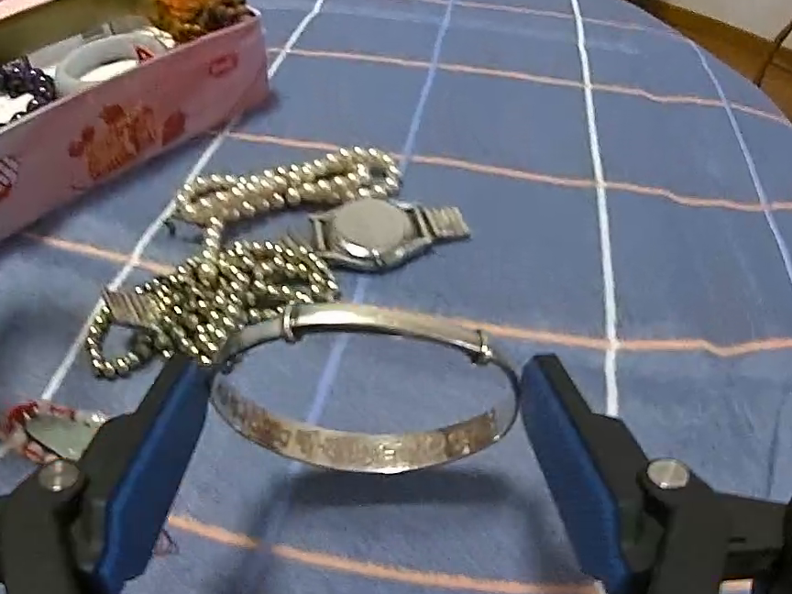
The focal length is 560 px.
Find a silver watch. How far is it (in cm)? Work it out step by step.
Pixel: (366, 235)
Endpoints: (313, 234), (469, 234)
Size in the image = 469 - 313 = 156 px
Physical size ≈ 6.2 cm
Distance from the camera = focal length × physical size / size in the image = 560 × 6.2 / 156 = 22.3 cm
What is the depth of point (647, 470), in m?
0.069
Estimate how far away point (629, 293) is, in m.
0.194
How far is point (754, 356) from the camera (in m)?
0.163
